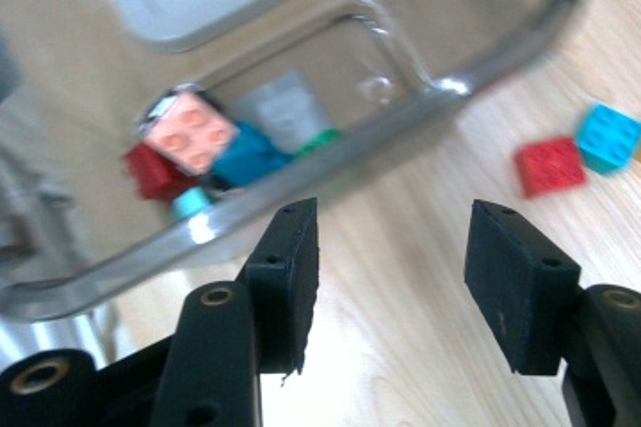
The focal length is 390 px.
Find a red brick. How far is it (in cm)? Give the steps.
Pixel: (551, 166)
Edges: (542, 139), (555, 191)
Size in pixels = √((555 - 542)² + (191 - 139)²) = 54 px
True size ≈ 3.2 cm
Distance from the camera = focal length × true size / size in pixels = 390 × 3.2 / 54 = 23.1 cm
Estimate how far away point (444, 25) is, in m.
0.27
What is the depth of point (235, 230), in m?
0.12
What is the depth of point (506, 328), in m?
0.08
